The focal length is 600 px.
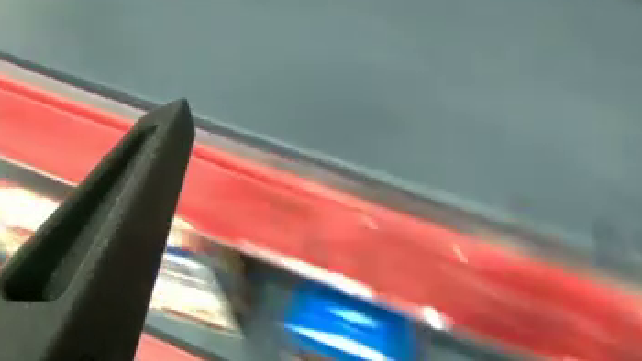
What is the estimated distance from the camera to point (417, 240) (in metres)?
0.192

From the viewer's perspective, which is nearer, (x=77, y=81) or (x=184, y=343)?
(x=77, y=81)

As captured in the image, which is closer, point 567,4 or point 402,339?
point 567,4

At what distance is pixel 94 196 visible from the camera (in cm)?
9.7

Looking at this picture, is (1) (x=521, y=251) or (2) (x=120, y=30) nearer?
(1) (x=521, y=251)

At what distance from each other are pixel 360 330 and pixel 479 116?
0.278 metres

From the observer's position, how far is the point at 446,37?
0.758 ft

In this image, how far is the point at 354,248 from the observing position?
0.205 metres

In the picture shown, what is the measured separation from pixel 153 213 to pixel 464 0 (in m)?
0.181

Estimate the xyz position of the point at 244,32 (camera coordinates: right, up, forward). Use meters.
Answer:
(-0.030, 0.060, 0.244)

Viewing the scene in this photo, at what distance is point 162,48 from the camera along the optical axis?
244 millimetres

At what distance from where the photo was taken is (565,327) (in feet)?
0.597

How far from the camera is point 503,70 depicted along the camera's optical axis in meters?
0.219

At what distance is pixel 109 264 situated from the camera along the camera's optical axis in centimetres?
8.7

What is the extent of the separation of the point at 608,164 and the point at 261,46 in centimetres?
13.7

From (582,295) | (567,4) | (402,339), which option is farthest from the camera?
(402,339)

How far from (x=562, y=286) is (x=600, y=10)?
12.1 cm

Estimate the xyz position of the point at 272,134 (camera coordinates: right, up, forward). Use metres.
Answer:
(-0.017, 0.016, 0.214)

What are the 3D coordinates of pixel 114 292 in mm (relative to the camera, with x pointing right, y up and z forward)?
(-29, -16, 90)

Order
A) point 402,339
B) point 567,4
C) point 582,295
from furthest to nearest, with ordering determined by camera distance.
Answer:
point 402,339, point 567,4, point 582,295

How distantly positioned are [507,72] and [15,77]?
0.190m

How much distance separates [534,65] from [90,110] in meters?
0.168

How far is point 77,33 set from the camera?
9.93 inches
